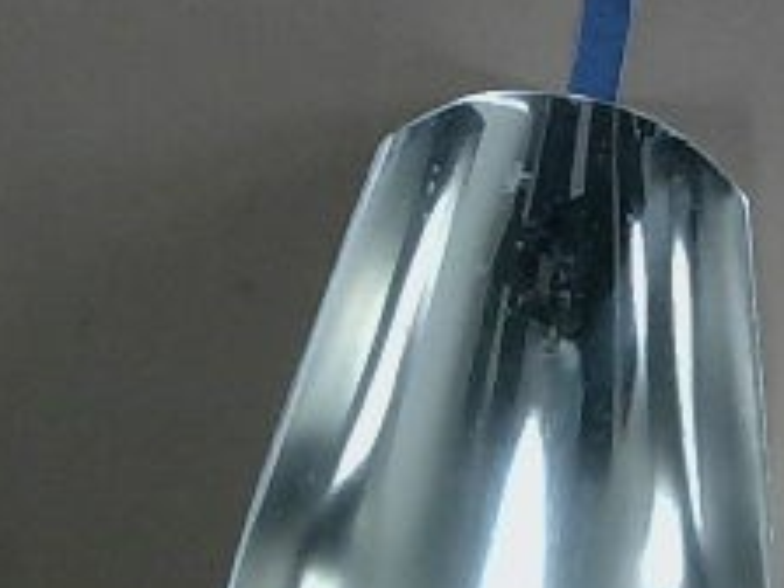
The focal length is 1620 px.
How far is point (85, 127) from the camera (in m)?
0.321
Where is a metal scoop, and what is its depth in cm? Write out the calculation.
Position in the image: (502, 568)
Opposite edges: (246, 532), (768, 532)
Size in the image = 768 - 246 = 522 px
Real size ≈ 9.6 cm
Distance from the camera = focal length · real size / size in the image = 1620 · 9.6 / 522 = 29.8 cm
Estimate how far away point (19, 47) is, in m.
0.320
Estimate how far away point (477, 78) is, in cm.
32.0
